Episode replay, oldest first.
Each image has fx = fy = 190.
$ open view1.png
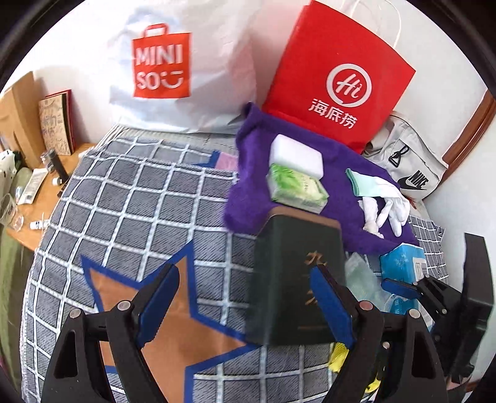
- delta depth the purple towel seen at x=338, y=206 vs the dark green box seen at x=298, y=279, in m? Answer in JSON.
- {"result_m": 0.141}
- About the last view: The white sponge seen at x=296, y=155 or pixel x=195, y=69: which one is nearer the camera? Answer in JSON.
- {"result": "pixel x=195, y=69"}
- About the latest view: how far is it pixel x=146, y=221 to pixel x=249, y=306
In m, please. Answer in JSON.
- {"result_m": 0.142}
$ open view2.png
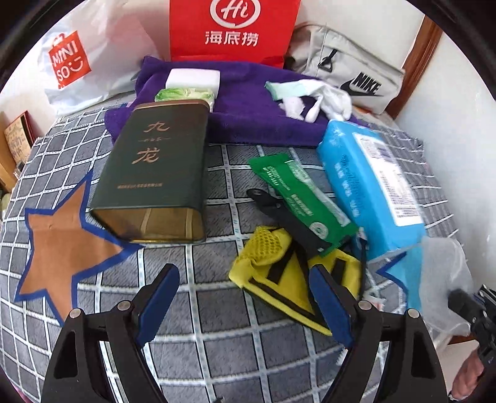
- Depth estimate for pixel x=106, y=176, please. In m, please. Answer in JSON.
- {"result_m": 0.103}
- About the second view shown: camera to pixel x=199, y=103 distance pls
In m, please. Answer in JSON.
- {"result_m": 0.152}
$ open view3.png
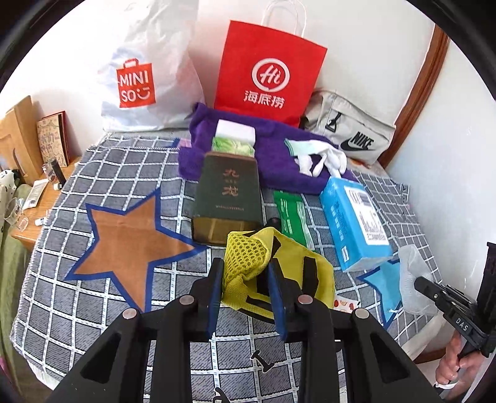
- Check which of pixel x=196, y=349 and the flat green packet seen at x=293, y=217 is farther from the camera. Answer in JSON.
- {"result": "flat green packet seen at x=293, y=217"}
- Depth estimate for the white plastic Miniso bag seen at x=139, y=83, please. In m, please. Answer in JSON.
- {"result_m": 0.250}
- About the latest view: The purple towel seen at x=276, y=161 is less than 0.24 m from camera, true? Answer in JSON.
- {"result": false}
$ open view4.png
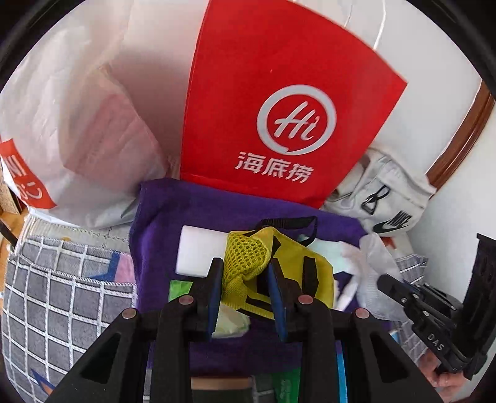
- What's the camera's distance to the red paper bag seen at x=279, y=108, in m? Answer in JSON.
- {"result_m": 0.162}
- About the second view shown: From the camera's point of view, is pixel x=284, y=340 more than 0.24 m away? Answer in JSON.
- {"result": false}
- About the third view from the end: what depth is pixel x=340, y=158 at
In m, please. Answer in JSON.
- {"result_m": 0.180}
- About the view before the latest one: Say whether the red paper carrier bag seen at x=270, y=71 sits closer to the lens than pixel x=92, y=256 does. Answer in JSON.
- {"result": false}
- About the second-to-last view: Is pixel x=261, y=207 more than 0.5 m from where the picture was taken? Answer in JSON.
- {"result": false}
